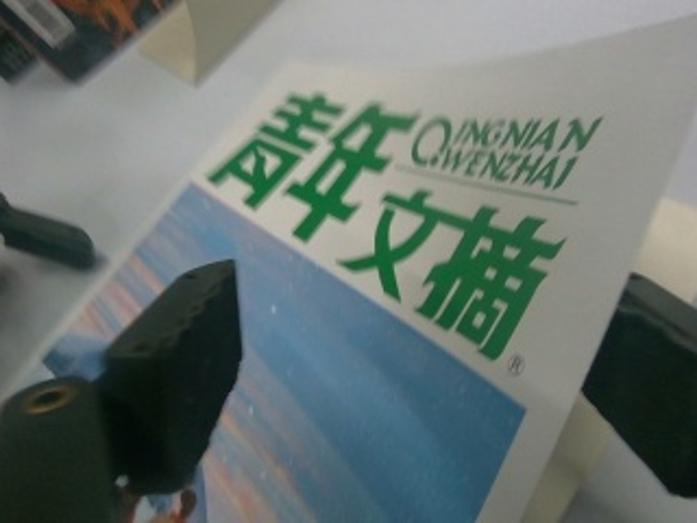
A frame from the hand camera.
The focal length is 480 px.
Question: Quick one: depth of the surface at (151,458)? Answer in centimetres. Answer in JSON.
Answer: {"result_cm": 7.1}

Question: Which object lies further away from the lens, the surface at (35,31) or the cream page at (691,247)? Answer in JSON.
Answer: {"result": "surface at (35,31)"}

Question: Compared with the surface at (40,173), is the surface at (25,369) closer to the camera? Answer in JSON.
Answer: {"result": true}

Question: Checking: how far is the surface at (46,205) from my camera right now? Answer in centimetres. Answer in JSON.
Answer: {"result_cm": 27.4}

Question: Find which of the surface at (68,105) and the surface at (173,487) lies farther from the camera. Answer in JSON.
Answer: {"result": "surface at (68,105)"}

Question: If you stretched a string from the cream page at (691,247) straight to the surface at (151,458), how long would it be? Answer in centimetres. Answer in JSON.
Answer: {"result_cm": 14.7}

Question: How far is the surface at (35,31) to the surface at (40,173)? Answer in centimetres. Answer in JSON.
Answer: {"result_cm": 9.0}

